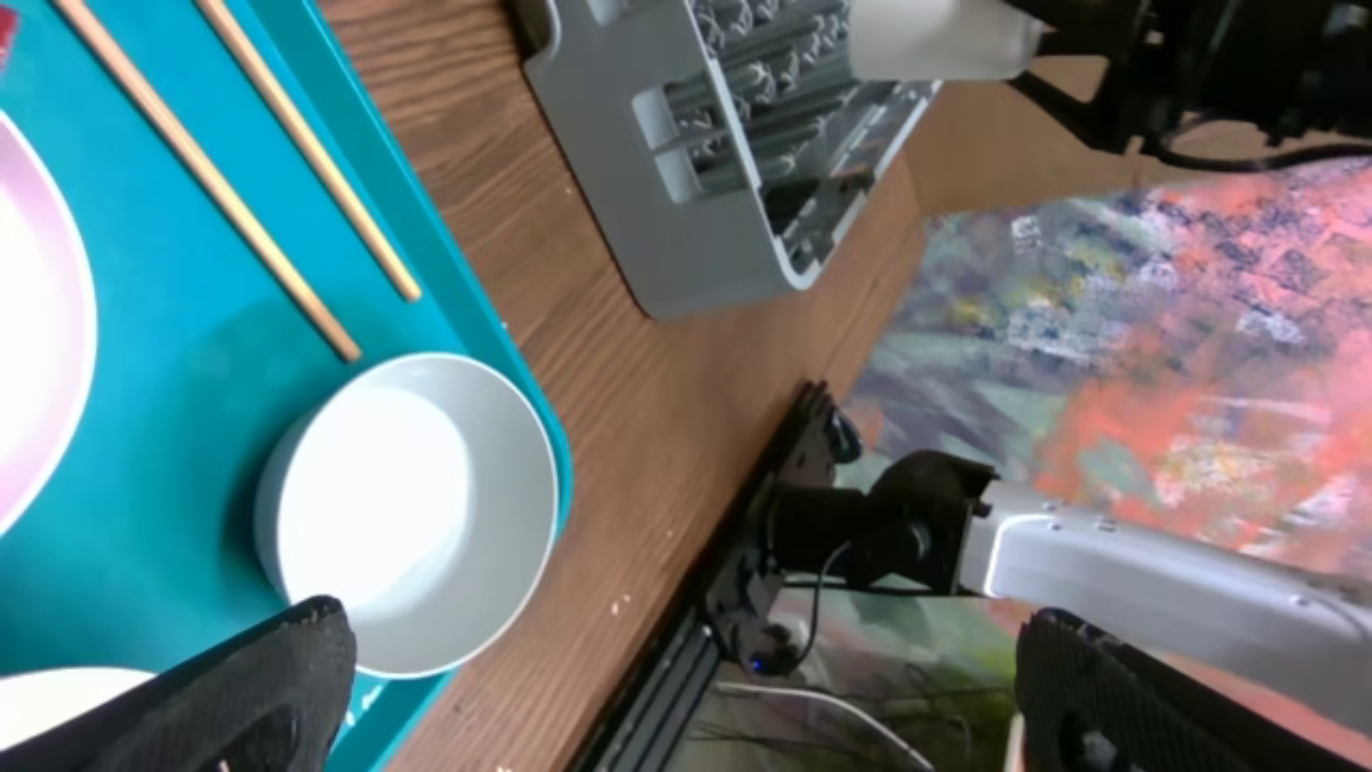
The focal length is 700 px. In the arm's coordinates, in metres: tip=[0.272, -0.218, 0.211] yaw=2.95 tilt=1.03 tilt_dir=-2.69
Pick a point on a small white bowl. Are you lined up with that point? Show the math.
Small white bowl: pixel (408, 490)
Where the gripper would land if lowered straight down: (148, 518)
Gap right in the image ≈ 0.092 m
Gap up in the image ≈ 0.006 m
Image right, in the arm's axes = (cos(yaw), sin(yaw)) = (cos(2.95), sin(2.95)) = (-0.982, 0.190)
Image up, in the arm's axes = (-sin(yaw), cos(yaw)) = (-0.190, -0.982)
Move = gap right × image right + gap up × image up = 0.092 × (-0.982, 0.190) + 0.006 × (-0.190, -0.982) = (-0.091, 0.012) m
Goal = tip + move = (0.272, -0.218) + (-0.091, 0.012) = (0.181, -0.206) m
Distance to move = √((-0.091)² + 0.012²) = 0.092 m
Lined up (within 0.02 m)? 0.092 ≥ 0.02, so no
